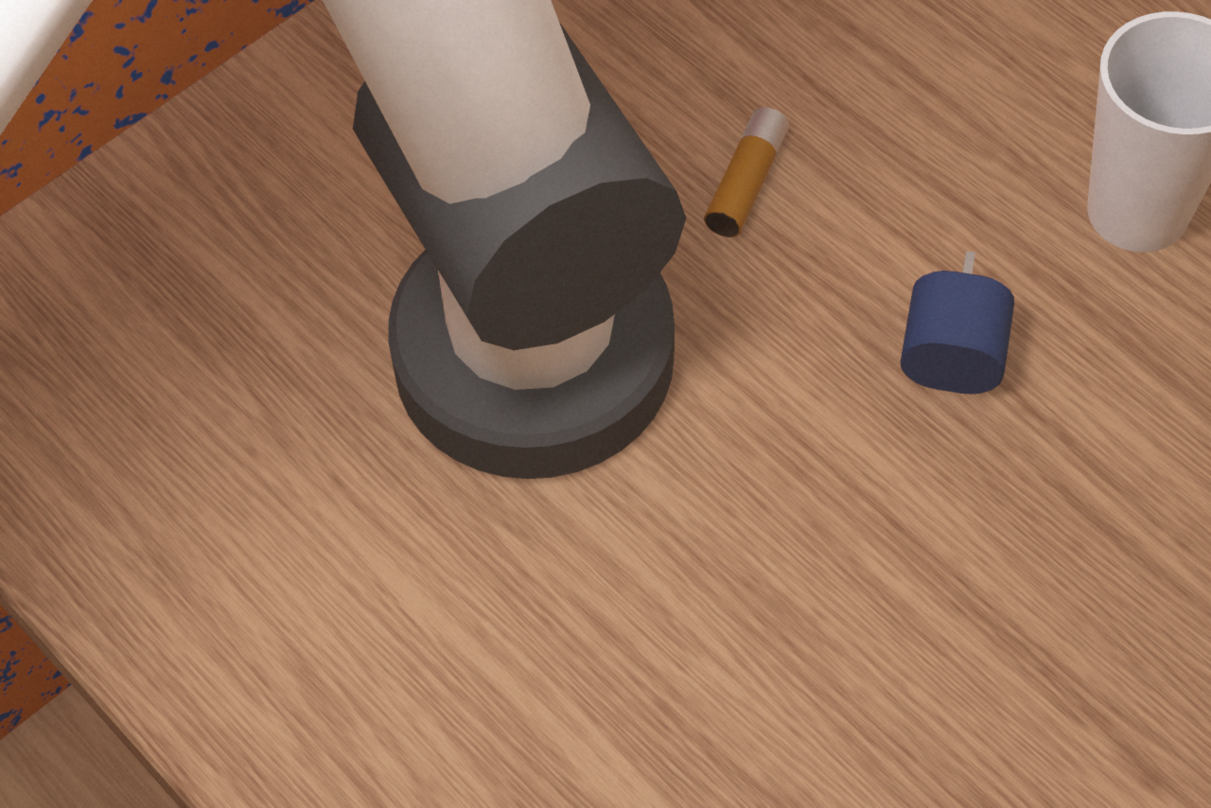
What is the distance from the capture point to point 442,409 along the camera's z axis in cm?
97.1

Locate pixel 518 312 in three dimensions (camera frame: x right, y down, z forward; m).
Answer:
(-0.033, -0.035, 0.886)

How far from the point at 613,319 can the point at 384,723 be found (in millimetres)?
199

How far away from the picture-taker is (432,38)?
0.761 m

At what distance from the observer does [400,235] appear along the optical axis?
1.061m

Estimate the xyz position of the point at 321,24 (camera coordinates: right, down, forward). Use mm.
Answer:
(-140, -186, 1128)

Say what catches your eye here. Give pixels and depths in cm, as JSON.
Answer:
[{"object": "battery", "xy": [746, 172], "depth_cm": 105.3}, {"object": "cup", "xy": [1141, 153], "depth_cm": 97.8}]

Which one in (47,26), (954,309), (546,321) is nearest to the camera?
(47,26)

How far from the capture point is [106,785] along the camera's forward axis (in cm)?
157.4

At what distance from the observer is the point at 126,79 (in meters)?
1.232

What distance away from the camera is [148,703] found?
0.942 metres

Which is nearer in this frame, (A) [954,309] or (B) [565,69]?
(B) [565,69]

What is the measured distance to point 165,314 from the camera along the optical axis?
1.041 meters

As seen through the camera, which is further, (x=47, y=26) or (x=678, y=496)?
(x=678, y=496)

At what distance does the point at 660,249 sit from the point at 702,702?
18.7 centimetres

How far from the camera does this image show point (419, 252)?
3.465 feet

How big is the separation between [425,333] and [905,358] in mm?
208

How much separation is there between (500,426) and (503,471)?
2.7 cm
